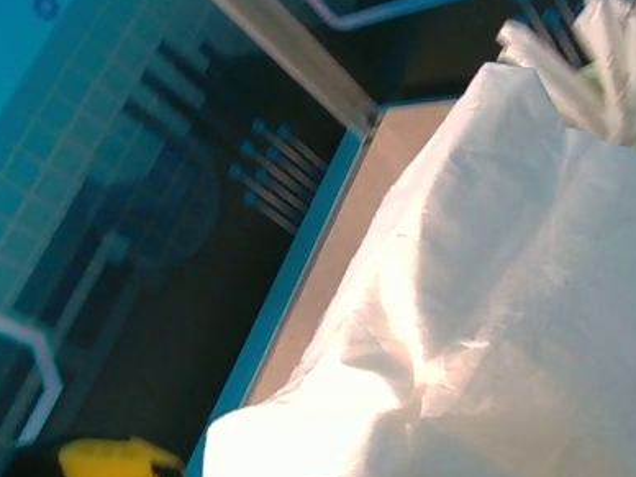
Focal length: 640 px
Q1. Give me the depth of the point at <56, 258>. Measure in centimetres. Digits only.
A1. 74.1

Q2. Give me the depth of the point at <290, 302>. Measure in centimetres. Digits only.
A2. 88.4

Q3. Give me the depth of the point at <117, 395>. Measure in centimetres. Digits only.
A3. 79.2

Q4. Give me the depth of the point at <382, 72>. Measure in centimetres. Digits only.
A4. 91.6

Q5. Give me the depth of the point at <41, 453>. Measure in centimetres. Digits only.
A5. 32.4

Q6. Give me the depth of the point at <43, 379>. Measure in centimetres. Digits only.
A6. 73.5

